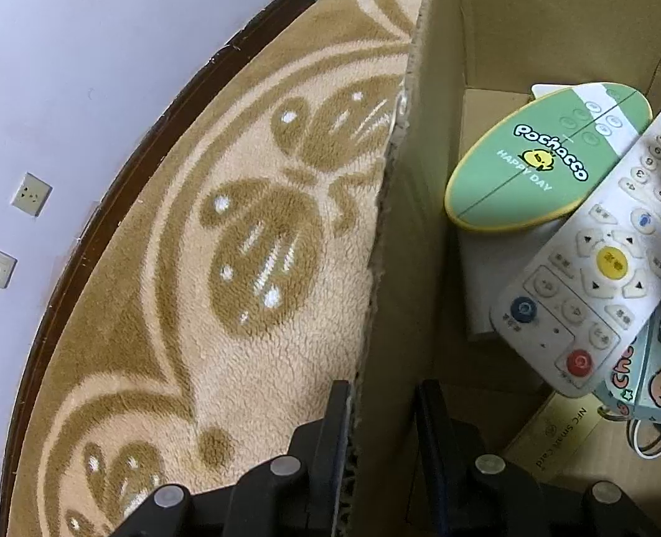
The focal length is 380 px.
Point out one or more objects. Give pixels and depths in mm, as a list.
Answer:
- open cardboard box [513,12]: 136 mm
- white remote control [619,255]: 96 mm
- NFC card box [563,435]: 126 mm
- green oval Pochacco board [544,162]: 130 mm

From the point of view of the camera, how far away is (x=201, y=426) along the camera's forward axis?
195mm

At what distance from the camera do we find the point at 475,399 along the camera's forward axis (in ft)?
0.478

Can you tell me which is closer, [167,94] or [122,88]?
[122,88]

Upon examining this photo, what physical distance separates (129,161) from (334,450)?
1.047 m

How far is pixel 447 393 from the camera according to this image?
0.151 m

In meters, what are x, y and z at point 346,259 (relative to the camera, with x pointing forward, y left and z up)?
(0.198, -0.008, 0.004)

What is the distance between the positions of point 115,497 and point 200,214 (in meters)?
0.207

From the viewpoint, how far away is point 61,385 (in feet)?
0.837

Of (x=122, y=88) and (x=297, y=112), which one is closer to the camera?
(x=297, y=112)

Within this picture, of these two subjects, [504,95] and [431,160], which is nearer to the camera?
[431,160]

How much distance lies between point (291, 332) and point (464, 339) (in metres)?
0.086

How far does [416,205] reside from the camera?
0.306 ft

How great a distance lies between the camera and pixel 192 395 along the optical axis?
0.205 meters

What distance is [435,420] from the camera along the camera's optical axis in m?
0.089

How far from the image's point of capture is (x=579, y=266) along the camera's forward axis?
0.327 feet

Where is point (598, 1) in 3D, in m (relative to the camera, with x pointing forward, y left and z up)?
(0.109, -0.112, 0.124)
